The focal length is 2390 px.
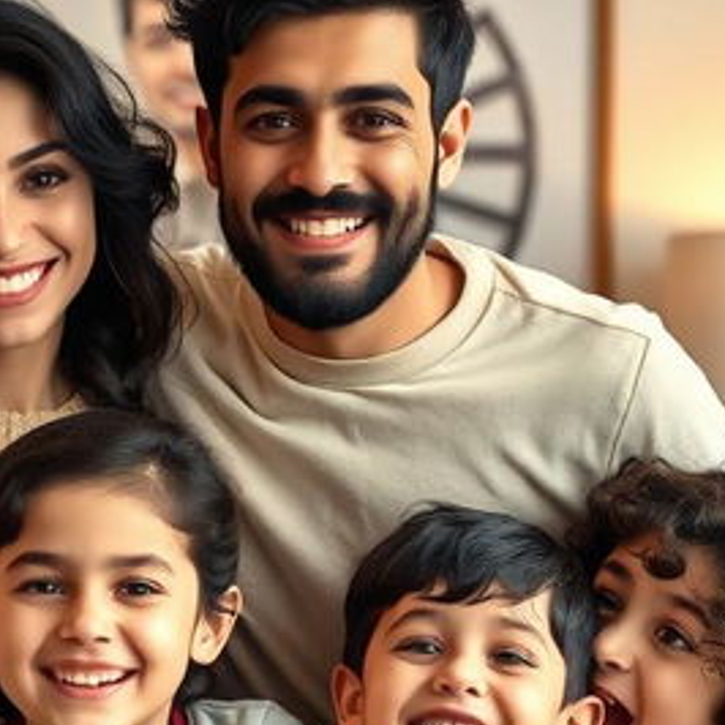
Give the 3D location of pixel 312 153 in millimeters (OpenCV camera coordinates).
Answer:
(-46, -186, 2160)

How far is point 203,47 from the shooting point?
226cm

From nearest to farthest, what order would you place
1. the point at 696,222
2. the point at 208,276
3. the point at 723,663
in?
the point at 723,663
the point at 208,276
the point at 696,222

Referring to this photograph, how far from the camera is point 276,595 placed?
7.35 feet

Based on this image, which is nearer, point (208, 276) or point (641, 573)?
point (641, 573)

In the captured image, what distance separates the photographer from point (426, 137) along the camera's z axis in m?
2.22

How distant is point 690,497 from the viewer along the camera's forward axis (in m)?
2.06

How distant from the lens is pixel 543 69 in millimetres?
4832

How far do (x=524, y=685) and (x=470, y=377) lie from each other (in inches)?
15.5

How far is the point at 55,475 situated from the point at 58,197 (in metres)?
0.40

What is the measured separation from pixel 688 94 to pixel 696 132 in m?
0.08

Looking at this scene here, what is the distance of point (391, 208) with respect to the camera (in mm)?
2172

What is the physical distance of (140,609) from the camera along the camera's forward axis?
1.88 meters

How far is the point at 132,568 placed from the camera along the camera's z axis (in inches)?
74.2

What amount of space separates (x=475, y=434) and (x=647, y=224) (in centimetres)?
268

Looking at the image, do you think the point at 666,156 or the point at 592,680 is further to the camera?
the point at 666,156

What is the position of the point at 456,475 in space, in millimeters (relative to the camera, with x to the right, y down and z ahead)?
(86, 104, 2214)

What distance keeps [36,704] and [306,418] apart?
487 mm

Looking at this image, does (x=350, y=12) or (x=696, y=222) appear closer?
(x=350, y=12)

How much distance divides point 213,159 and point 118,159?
9 cm

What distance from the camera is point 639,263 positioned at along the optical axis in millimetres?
4830

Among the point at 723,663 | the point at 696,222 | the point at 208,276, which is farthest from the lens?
the point at 696,222

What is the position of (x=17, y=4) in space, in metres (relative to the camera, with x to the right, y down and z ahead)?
(-0.32, -0.33, 2.23)
